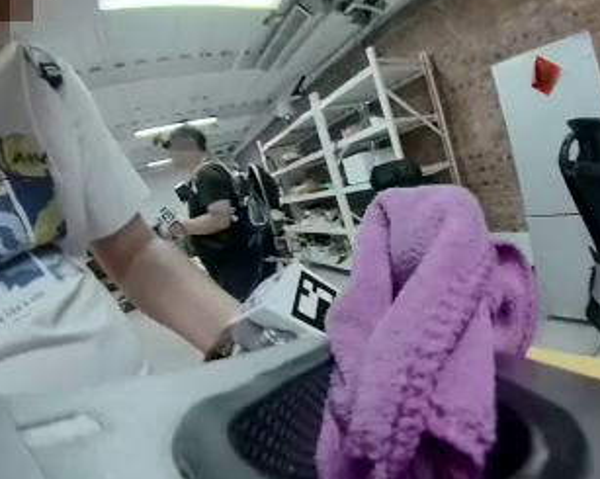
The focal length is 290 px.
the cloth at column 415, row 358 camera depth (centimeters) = 6.6
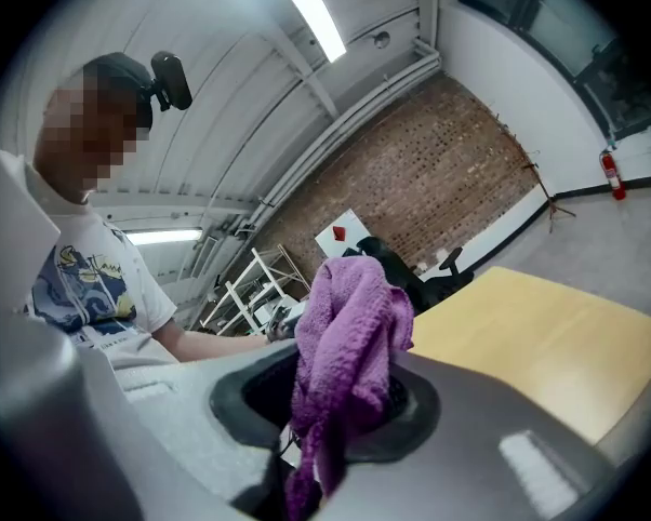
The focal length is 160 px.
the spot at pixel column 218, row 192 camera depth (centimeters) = 194.5
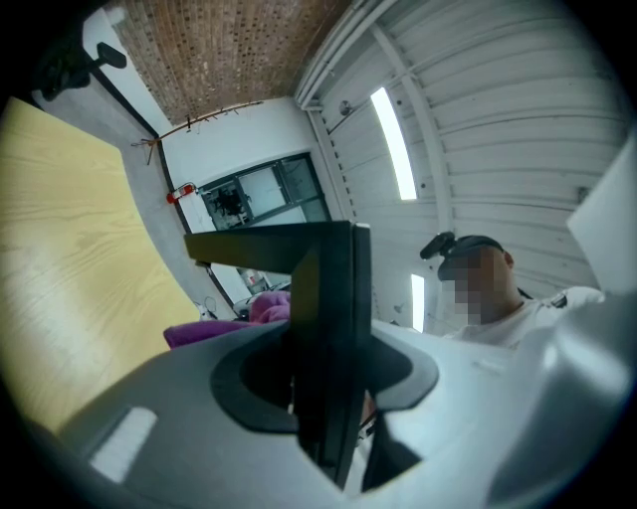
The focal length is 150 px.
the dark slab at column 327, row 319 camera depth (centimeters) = 7.0
